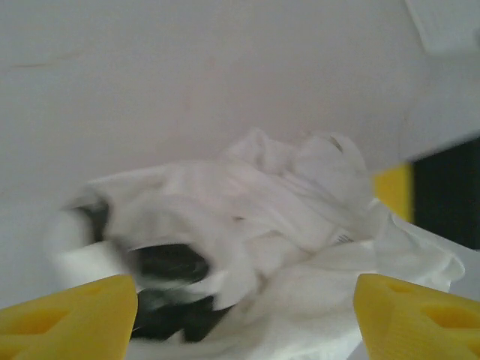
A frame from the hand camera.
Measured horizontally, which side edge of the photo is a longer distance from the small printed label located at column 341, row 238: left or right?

left

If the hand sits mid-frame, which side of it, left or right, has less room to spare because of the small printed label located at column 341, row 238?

right

